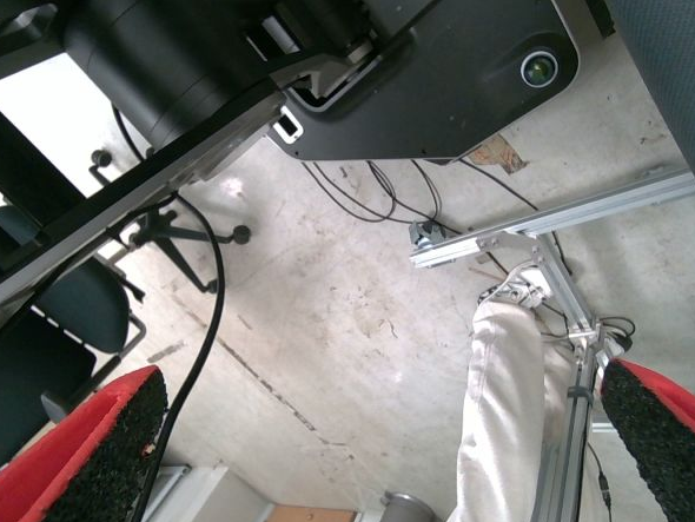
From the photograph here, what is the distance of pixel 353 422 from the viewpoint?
2.416m

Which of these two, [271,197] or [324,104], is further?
[271,197]

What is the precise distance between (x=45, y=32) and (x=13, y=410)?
136.7 cm

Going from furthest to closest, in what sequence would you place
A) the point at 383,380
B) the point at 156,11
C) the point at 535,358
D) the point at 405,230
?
the point at 383,380 > the point at 405,230 > the point at 535,358 > the point at 156,11

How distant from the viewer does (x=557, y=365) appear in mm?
1159

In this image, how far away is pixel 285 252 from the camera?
179.3 centimetres

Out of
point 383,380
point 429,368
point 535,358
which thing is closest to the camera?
point 535,358

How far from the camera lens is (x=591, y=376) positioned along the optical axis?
1.049 meters

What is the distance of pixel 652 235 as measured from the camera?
107.9 centimetres

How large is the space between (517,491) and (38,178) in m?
0.895

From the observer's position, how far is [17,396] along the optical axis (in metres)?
1.324

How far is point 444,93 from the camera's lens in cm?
78.5

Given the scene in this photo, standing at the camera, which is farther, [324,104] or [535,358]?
[535,358]

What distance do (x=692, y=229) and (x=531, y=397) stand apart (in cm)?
54.0

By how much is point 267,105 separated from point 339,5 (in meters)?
0.429

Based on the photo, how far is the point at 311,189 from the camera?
5.012 ft

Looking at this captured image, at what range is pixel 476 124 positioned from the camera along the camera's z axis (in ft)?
2.614

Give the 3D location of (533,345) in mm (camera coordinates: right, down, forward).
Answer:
(446, 204, 1087)

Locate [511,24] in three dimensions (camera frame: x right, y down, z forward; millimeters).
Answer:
(252, -363, 699)

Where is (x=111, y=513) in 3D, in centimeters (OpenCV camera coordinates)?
(-4.0, 4.3, 7.5)

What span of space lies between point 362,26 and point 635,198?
0.641 metres

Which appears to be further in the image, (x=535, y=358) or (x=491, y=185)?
(x=491, y=185)

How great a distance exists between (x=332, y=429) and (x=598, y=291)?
1789 mm
